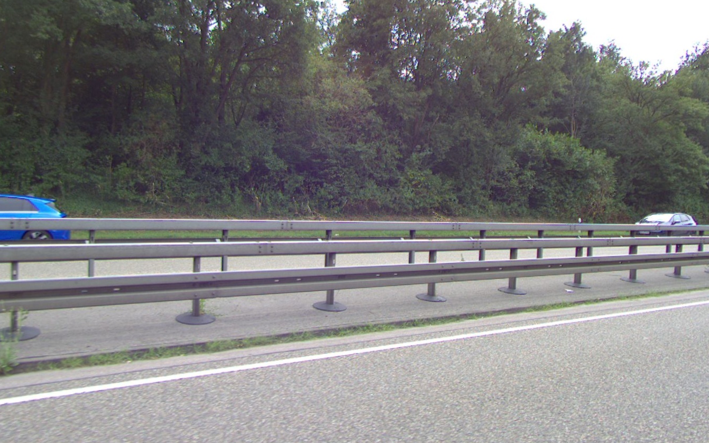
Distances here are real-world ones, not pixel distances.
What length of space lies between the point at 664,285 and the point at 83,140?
2422 cm

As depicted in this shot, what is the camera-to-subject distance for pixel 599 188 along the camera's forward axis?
43.8 metres

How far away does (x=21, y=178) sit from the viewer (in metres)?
20.2

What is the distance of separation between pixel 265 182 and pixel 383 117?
9.60 m

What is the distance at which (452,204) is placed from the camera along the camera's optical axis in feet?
113

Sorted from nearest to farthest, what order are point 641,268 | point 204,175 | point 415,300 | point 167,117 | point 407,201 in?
point 415,300 < point 641,268 < point 167,117 < point 204,175 < point 407,201

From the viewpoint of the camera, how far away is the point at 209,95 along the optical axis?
24820mm

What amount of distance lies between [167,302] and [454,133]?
29045mm

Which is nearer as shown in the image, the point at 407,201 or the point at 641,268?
the point at 641,268

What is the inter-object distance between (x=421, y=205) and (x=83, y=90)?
2012 cm

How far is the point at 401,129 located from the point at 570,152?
14.3 meters

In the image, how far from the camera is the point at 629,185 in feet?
154

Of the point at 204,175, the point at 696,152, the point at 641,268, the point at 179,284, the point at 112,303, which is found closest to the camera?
the point at 179,284

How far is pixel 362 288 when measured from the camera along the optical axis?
342 inches

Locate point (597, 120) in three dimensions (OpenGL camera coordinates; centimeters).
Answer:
(2124, 852, -4751)

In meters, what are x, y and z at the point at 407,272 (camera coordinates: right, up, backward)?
(0.79, -0.75, -8.05)

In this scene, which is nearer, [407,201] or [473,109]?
[407,201]

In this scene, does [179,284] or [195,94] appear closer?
[179,284]

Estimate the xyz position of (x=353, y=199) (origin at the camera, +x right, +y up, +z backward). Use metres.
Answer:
(-0.08, 1.22, -29.41)

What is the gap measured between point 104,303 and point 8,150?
691 inches

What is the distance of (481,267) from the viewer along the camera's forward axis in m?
9.00

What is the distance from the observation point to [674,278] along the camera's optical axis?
40.5ft

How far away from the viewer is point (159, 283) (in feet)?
19.3
